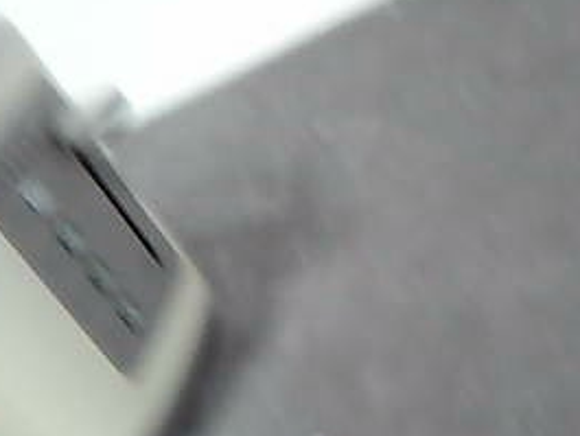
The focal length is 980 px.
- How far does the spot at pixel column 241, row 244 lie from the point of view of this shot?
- 570 mm
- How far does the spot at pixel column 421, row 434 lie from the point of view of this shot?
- 357 mm
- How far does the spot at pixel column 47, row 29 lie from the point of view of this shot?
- 818 mm
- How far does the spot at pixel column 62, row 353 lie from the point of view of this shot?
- 391 mm
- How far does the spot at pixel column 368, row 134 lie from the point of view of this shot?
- 599 mm
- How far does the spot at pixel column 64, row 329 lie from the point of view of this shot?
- 392 mm
